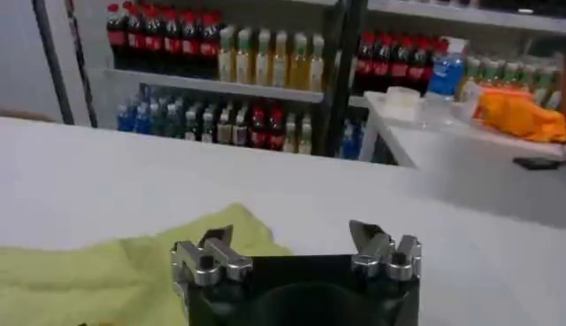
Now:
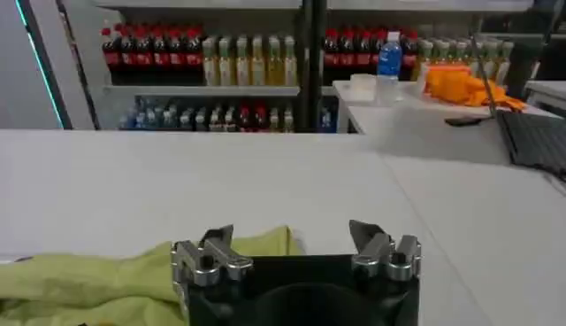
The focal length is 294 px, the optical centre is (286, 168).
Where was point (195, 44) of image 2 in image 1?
[211, 33]
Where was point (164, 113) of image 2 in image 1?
[169, 106]
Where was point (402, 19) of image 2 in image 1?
[445, 30]
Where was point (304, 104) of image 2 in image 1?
[327, 113]
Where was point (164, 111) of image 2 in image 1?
[168, 103]
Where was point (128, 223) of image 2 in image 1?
[73, 303]
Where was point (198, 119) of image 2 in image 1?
[206, 116]
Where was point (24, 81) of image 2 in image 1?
[22, 54]
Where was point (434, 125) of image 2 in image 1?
[500, 164]
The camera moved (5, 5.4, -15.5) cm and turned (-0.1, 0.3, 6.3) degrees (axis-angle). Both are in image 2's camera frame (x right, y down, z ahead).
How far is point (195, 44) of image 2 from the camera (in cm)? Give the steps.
Match in image 1: (211, 33)
Lens distortion: small
With the camera's turn undone = (211, 33) rotated by (0.1, -0.3, -6.3) degrees = (195, 41)
Disparity in y = 41 - 44 = -3 px, too small to triangulate
Depth ≈ 128.3 cm
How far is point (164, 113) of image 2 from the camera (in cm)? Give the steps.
Match in image 1: (169, 106)
Lens distortion: small
With the camera's turn undone = (169, 106) rotated by (0.1, -0.3, -6.3) degrees = (161, 119)
Disparity in y = 119 - 113 = 6 px, too small to triangulate
Depth ≈ 141.0 cm
